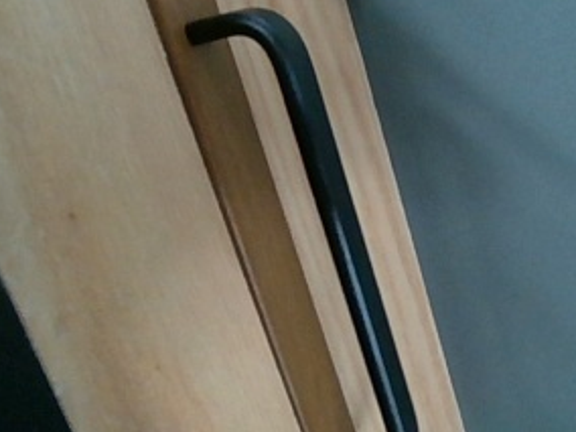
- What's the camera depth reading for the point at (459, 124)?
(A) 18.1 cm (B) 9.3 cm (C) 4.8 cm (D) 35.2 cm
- (D)
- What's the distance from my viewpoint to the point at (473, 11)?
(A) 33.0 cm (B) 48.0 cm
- (A)
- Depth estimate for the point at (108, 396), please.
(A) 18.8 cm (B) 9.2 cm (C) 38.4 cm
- (A)
